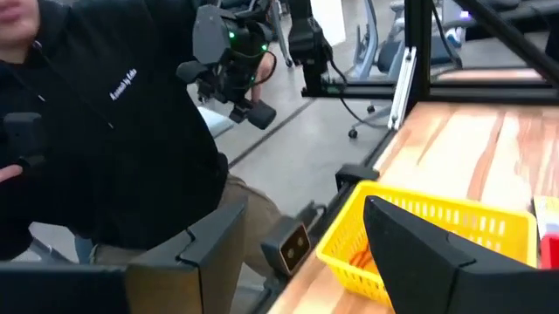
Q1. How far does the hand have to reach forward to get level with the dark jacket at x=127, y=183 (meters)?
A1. 0.325

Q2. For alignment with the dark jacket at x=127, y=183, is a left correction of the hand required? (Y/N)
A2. Y.

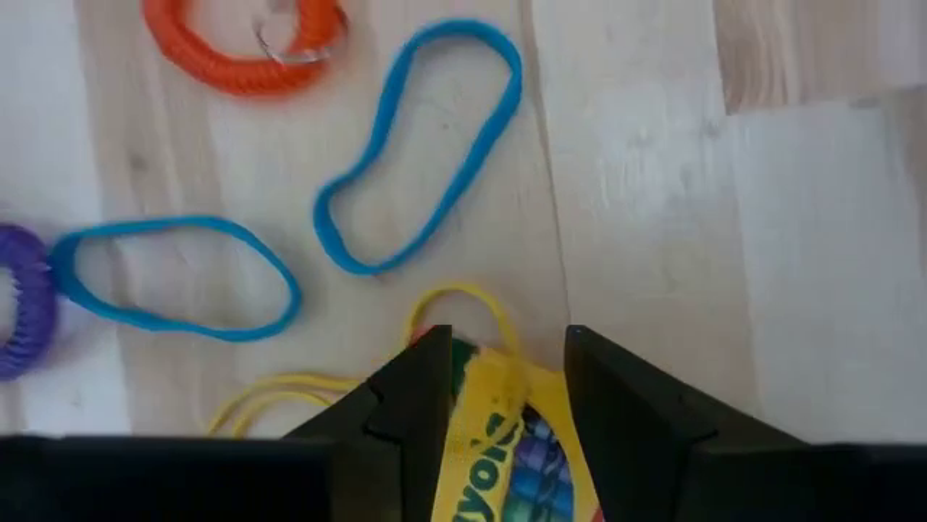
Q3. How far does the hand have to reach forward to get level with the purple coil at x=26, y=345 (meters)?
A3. 0.022

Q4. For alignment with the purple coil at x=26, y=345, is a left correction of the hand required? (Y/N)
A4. Y.

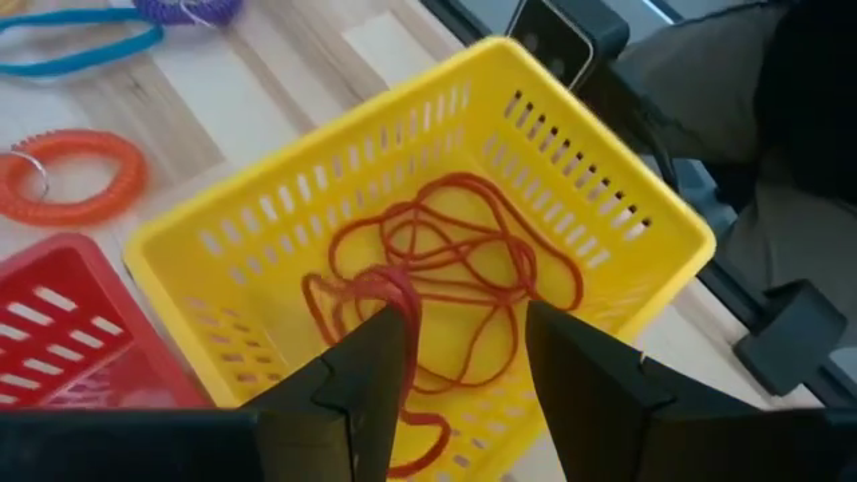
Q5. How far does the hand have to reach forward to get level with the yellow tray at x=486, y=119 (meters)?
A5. 0.099

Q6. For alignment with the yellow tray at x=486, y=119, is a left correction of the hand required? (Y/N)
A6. N.

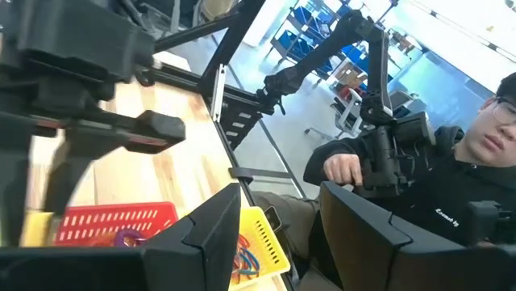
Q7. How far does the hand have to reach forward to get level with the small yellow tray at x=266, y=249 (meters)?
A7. 0.246

